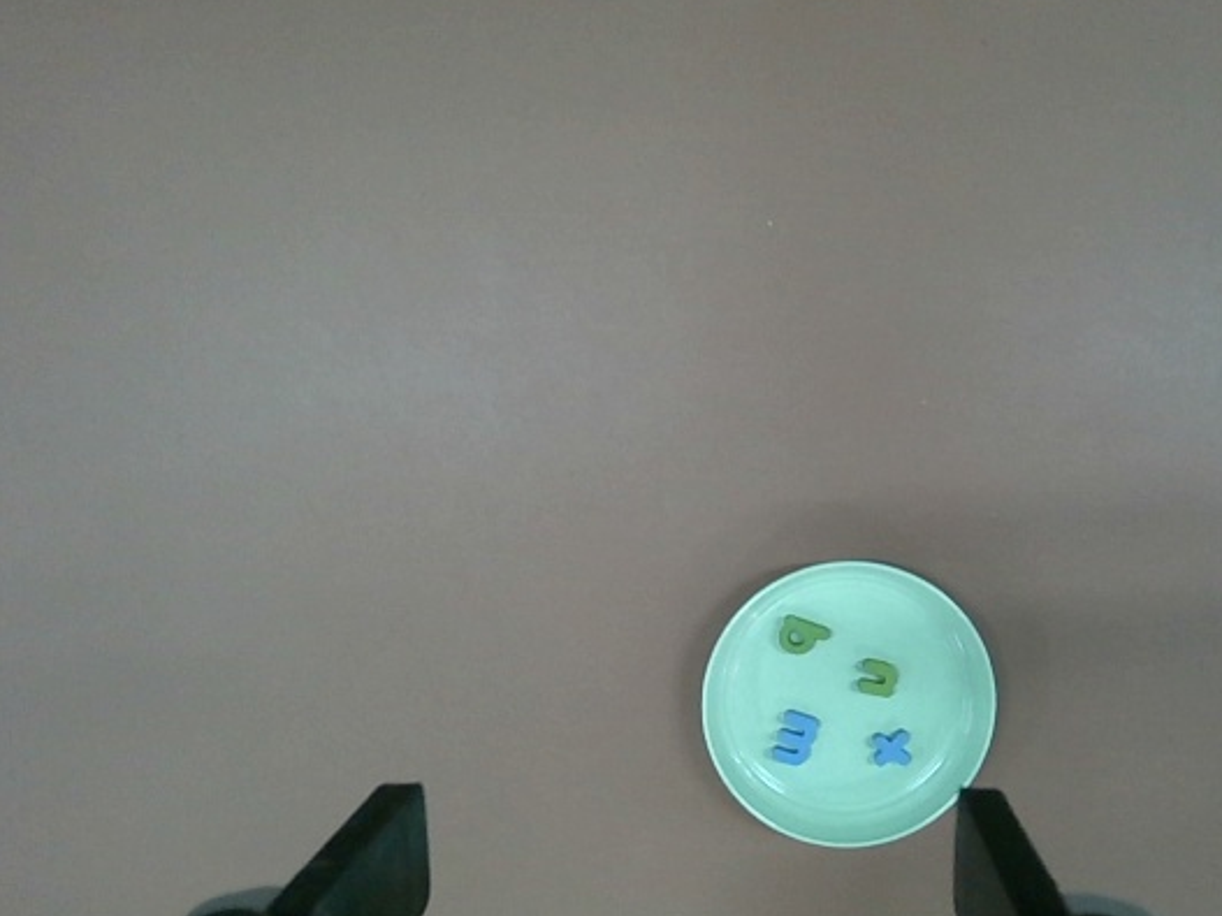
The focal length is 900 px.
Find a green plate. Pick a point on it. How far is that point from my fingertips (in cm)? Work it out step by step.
Where the fingertips would meet: at (690, 839), depth ≈ 16.4 cm
Green plate: at (849, 696), depth ≈ 63.1 cm
Forward = object depth − fingertip depth = 63.1 − 16.4 = 46.7 cm
Right of the fingertips ≈ 8.2 cm
Down from the fingertips ≈ 7.6 cm
Total distance = √(forward² + right² + down²) = √(46.7² + 8.2² + 7.6²) = 48.0 cm
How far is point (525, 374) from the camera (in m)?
0.614
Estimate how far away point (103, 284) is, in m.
0.603
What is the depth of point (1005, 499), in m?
0.628
